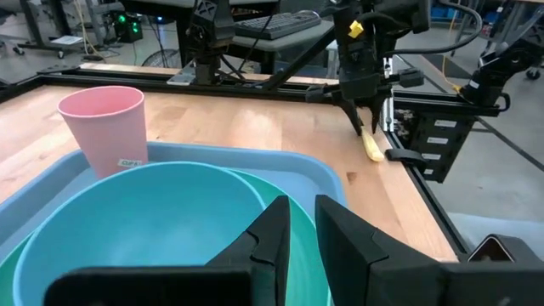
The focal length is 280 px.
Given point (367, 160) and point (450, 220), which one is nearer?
point (450, 220)

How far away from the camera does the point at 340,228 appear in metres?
0.076

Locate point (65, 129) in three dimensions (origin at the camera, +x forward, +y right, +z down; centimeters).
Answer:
(45.4, -34.9, -4.4)

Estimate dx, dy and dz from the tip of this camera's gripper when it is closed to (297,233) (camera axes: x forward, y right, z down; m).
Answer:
(0.154, 0.013, 0.055)

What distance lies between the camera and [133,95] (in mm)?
324

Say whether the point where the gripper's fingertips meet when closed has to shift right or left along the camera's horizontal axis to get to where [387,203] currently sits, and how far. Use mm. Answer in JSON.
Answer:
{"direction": "right", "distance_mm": 132}

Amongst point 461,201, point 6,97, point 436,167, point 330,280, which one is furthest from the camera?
point 461,201

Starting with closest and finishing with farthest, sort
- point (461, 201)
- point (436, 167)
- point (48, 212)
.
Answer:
point (48, 212), point (436, 167), point (461, 201)

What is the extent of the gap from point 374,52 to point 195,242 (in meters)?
0.342

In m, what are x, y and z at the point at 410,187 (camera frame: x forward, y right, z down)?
(0.376, 0.187, 0.043)

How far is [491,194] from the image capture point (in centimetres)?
170.3

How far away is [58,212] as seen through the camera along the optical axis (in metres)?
0.187

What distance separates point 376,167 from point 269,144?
168 millimetres

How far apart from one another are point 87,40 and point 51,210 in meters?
4.336

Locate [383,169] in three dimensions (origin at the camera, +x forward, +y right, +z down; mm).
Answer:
(408, 163, 20)

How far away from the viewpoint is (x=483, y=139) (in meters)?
2.291

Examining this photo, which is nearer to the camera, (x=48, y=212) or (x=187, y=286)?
(x=187, y=286)

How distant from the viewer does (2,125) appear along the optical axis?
1.485ft

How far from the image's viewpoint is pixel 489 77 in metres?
0.561

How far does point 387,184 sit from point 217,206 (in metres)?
0.247

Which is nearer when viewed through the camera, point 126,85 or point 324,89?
point 324,89

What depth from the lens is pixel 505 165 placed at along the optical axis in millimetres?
1983

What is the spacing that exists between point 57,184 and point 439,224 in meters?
0.457

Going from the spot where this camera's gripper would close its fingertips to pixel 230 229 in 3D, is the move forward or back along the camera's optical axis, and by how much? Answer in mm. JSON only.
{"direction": "forward", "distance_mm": 121}

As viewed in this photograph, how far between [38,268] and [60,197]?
0.195 meters

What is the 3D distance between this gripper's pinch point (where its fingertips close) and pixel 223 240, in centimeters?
14.3

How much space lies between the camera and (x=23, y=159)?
14.87 inches
